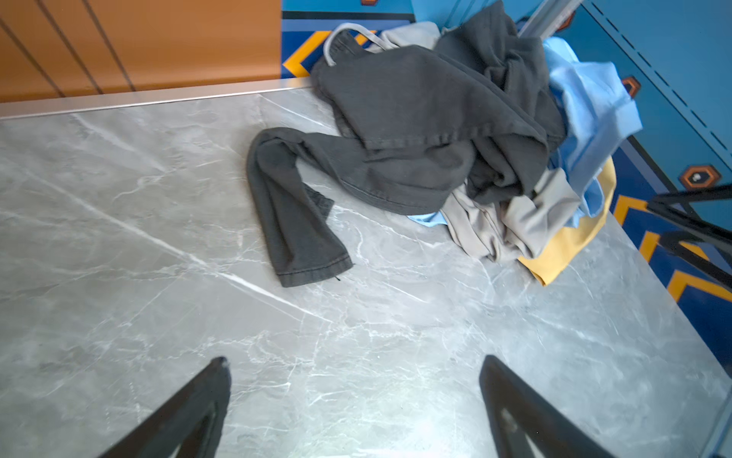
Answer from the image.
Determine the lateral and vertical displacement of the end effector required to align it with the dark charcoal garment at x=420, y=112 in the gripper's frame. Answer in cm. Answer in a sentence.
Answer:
To center the dark charcoal garment at x=420, y=112 on the tool axis, the gripper moves 9.5 cm right and 5.9 cm up.
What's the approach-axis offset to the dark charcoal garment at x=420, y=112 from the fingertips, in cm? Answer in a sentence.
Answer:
The axial distance from the jaws to the dark charcoal garment at x=420, y=112 is 33.4 cm.
